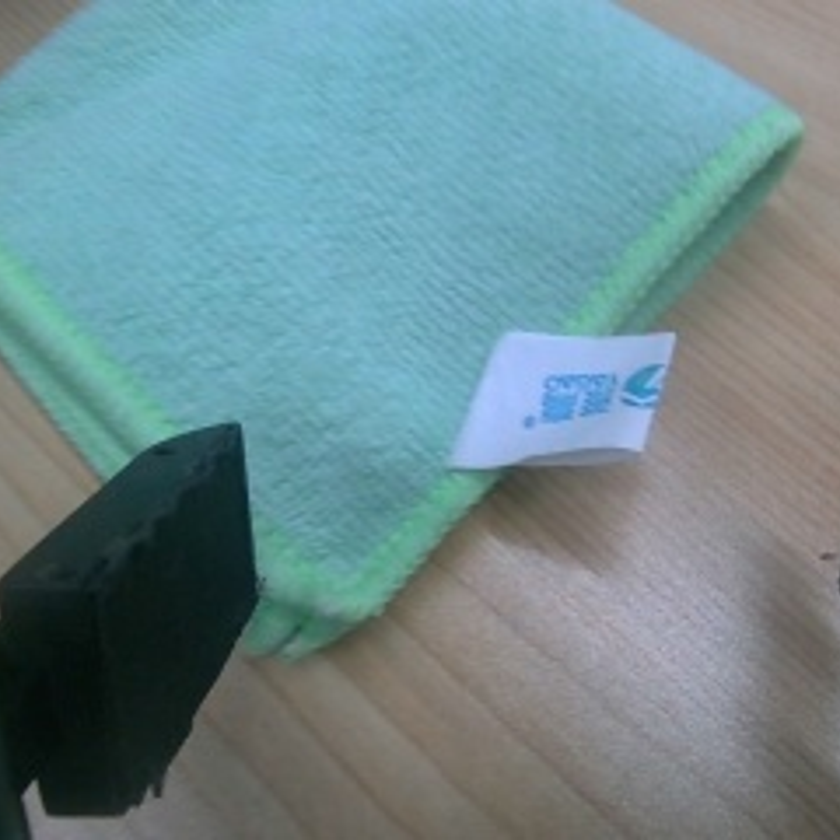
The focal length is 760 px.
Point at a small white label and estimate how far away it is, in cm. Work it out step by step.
Location: (568, 393)
Opposite edges: (561, 337), (561, 463)
Size in pixels = 463 − 337 = 126 px
True size ≈ 1.9 cm
Depth = focal length × true size / size in pixels = 760 × 1.9 / 126 = 11.5 cm
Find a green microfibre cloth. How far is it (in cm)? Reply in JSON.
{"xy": [264, 197], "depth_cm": 13.4}
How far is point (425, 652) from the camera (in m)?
0.11
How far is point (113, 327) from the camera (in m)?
0.12
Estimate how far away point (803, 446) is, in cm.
12.4
